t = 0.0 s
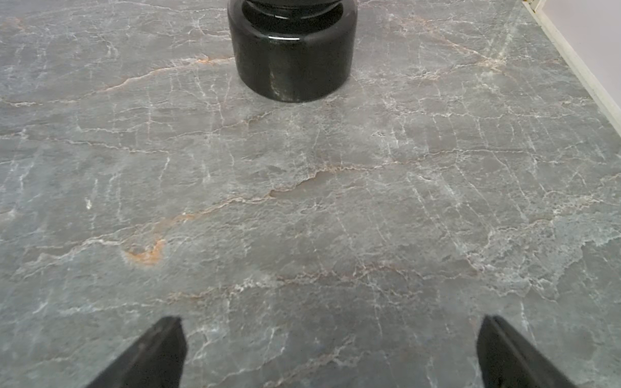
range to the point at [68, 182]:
20.6 centimeters
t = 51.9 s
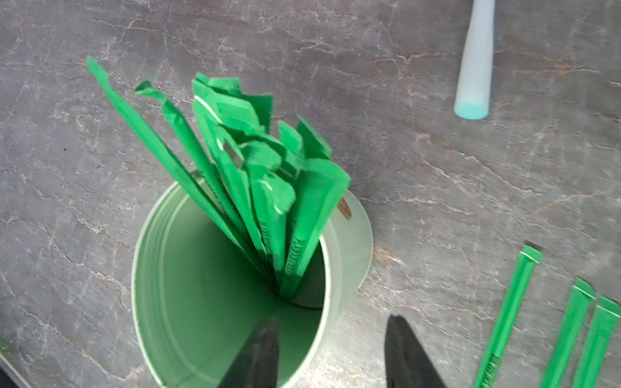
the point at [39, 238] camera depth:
40.8 centimeters
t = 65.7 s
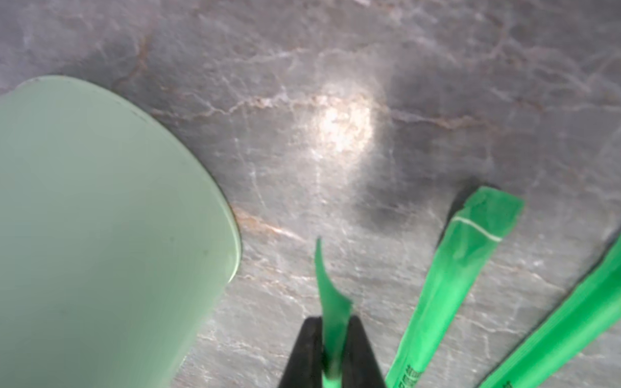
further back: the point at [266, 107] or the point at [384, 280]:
the point at [384, 280]
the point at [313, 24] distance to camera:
7.2 centimeters
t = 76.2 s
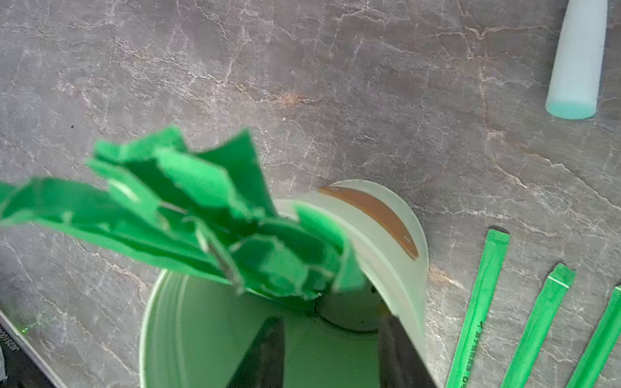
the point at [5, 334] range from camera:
40.5 centimeters
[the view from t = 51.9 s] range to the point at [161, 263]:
19.2 centimeters
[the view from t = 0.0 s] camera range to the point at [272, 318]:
16.9 centimeters
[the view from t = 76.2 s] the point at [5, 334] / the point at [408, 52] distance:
48.8 centimeters
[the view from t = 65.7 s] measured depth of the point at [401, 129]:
8.2 centimeters
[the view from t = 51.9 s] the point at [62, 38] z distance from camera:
41.4 centimeters
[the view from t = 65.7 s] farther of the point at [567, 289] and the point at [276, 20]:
the point at [567, 289]
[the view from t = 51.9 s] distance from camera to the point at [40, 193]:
41.2 centimeters
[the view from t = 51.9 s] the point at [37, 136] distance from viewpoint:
41.7 centimeters
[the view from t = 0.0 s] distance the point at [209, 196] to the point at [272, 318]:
7.4 centimeters
